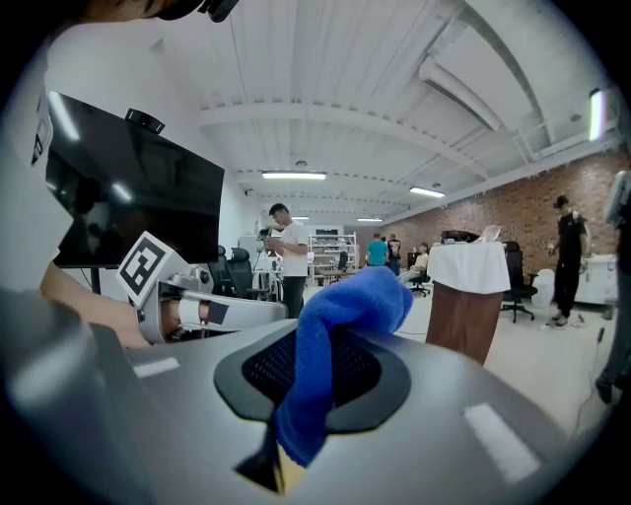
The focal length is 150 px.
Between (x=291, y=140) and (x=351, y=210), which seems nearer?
(x=291, y=140)

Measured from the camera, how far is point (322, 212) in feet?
16.694

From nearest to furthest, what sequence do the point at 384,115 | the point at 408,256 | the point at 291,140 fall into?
the point at 384,115 → the point at 291,140 → the point at 408,256

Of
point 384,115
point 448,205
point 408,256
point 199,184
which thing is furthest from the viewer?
point 408,256

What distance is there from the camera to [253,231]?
4250 mm

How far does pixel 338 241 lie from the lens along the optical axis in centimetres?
512.8

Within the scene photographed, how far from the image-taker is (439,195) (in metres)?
3.170

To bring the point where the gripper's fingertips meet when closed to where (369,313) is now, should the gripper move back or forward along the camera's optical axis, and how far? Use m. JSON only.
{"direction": "back", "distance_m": 0.026}

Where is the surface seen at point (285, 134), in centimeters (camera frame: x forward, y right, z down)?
(202.7, -50.4, -182.6)

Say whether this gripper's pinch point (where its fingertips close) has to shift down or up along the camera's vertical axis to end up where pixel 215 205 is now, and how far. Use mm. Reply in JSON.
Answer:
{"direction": "up", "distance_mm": 357}

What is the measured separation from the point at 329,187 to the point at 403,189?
84.63 inches

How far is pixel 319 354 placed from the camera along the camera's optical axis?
76 mm

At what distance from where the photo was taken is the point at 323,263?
5.121 meters

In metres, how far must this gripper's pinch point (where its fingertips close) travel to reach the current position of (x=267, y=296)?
1.619

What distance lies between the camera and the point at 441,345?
2.072ft

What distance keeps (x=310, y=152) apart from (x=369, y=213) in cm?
352.9

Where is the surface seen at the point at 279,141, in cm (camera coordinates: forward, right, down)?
(218.0, -63.5, -181.7)

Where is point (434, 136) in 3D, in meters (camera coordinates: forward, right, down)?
(1.753, 1.971, -1.877)

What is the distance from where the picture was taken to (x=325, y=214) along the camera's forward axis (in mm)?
5112

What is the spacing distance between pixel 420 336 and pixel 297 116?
10.434 feet

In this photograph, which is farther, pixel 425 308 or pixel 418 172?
pixel 418 172

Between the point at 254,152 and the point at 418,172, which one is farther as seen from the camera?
the point at 418,172

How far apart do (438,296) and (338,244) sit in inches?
172.41

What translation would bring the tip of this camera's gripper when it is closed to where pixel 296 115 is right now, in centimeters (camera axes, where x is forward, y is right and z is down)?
(137.8, -24.9, -170.1)

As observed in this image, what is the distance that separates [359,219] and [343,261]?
5.761 feet

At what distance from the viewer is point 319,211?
500.2 cm

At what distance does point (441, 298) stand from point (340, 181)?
11.719ft
